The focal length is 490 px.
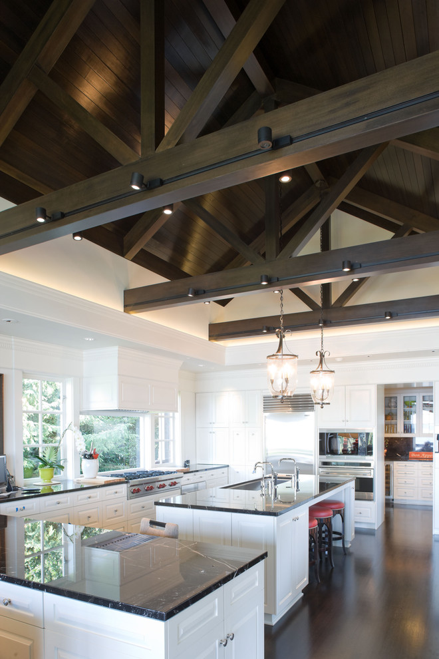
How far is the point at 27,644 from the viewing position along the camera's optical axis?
7.45 feet

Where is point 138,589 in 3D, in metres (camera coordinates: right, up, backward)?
(-0.34, -1.10, -2.09)

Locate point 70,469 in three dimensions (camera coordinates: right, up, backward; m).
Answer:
(-1.87, -1.76, -6.23)

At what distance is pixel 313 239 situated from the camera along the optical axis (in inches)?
312

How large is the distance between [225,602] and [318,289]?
619cm

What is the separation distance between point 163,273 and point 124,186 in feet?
12.8

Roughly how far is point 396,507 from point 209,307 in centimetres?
534

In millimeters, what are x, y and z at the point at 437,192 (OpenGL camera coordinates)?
(2507, 1581, -5688)

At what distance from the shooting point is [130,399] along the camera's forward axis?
20.7 ft

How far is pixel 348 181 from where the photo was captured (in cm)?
504

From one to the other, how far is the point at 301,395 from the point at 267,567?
446 centimetres

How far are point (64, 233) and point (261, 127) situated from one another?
5.23 feet

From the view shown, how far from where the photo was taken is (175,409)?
24.2 feet

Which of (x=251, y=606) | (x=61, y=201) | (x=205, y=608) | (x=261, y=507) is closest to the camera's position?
(x=205, y=608)

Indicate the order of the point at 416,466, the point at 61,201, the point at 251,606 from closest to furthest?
the point at 251,606, the point at 61,201, the point at 416,466

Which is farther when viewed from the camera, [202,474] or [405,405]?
[405,405]

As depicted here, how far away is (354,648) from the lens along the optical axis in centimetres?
362

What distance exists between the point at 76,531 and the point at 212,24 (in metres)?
4.20

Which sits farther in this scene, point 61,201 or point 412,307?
point 412,307

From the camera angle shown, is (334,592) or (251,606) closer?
(251,606)

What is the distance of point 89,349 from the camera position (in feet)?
20.9

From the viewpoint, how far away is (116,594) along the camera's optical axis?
2.03 metres

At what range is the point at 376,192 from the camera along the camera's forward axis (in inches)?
250
